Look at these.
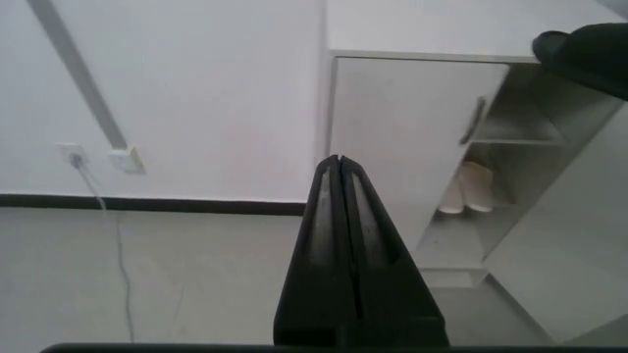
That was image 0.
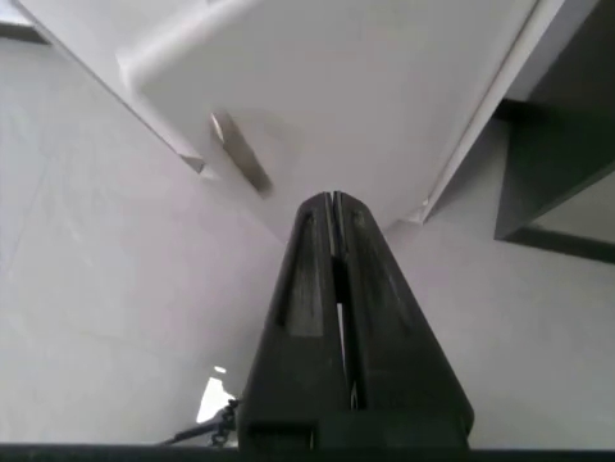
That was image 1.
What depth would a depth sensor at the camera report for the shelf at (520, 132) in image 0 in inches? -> 25.5
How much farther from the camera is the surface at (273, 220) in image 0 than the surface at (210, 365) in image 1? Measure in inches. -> 7.6
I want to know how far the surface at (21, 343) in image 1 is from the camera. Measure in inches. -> 40.9
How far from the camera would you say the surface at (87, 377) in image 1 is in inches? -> 38.8
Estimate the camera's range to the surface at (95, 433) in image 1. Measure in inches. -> 37.8
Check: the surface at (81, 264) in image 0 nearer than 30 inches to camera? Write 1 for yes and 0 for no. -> 0
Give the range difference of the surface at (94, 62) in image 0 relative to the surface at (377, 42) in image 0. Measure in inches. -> 12.1
